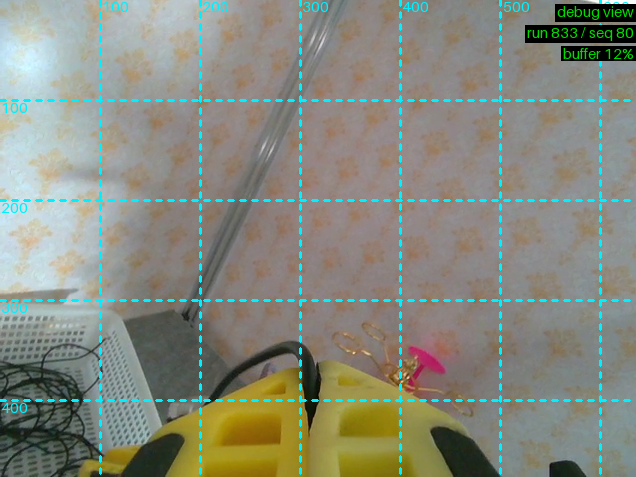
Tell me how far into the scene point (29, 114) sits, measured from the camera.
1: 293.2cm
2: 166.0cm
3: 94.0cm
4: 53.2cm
4
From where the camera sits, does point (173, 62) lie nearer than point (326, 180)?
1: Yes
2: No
1
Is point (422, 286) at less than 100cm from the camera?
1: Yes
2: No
1
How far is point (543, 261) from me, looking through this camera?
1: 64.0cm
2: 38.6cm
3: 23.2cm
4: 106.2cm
1
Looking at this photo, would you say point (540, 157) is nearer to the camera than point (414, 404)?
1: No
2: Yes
1
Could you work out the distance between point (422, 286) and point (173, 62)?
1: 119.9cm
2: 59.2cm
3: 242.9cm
2
